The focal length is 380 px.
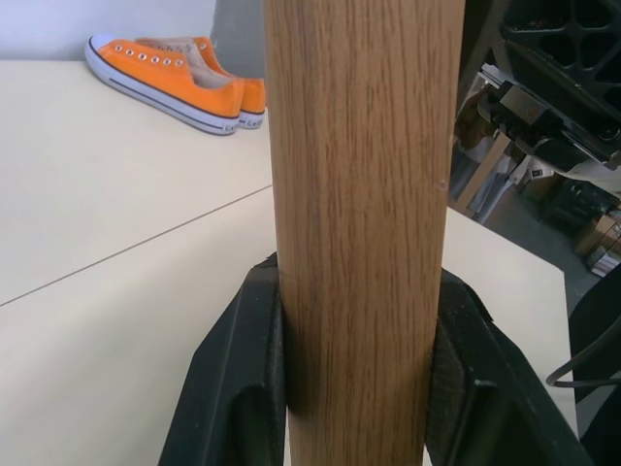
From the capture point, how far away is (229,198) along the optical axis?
0.404 metres

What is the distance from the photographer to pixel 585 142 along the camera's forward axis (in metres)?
0.108

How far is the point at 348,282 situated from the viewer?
0.066 meters

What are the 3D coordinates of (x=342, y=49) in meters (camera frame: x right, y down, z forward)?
(0.005, -0.030, 0.061)

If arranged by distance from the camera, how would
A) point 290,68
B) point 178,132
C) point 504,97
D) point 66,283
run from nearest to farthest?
point 290,68 < point 504,97 < point 66,283 < point 178,132

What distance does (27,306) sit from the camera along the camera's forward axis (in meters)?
0.231

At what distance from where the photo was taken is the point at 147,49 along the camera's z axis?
50.6 cm

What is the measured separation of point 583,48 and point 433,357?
76 mm

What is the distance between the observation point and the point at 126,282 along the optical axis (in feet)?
0.897

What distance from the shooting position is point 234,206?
39.7 cm

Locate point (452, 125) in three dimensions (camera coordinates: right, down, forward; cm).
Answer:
(2.5, -1.9, 6.6)

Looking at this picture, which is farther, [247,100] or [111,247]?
[247,100]

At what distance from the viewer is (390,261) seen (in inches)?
2.61

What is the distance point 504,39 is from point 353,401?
84mm

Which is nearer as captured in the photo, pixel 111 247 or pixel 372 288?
pixel 372 288

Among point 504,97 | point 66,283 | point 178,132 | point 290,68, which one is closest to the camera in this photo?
point 290,68

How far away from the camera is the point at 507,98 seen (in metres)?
0.112

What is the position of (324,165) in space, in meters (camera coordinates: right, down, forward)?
(0.003, -0.012, 0.065)

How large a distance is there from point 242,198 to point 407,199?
0.363 metres

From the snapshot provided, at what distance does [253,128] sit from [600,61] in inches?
20.09

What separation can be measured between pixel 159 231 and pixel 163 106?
0.243 metres

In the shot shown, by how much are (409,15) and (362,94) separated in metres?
0.015

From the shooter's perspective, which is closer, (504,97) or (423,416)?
(423,416)
